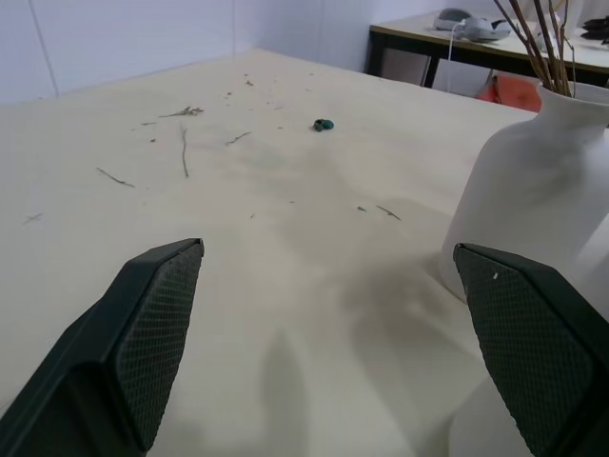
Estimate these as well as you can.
> nearer the camera? the bottle vase at (542, 189) or the point at (458, 37)
Going with the bottle vase at (542, 189).
> In this image, which is closer: the point at (165, 291) or the point at (427, 244)?
The point at (165, 291) is the nearer one.
> how far apart the bottle vase at (542, 189) and the point at (108, 192)
Looks like 33.8 centimeters.
> Determine the additional camera distance of the point at (357, 169) over the point at (108, 192).
7.6 centimeters more distance.
